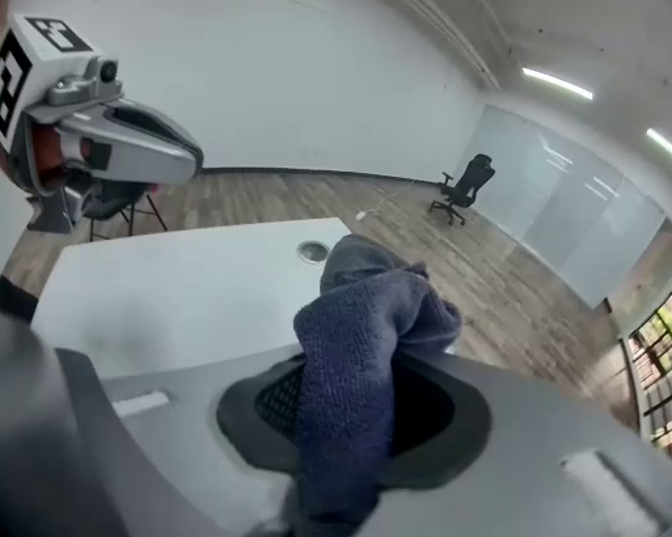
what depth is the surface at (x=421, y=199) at 2.93 m
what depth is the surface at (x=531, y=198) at 2.44 m
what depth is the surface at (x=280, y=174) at 2.36 m
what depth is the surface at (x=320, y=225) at 0.44 m
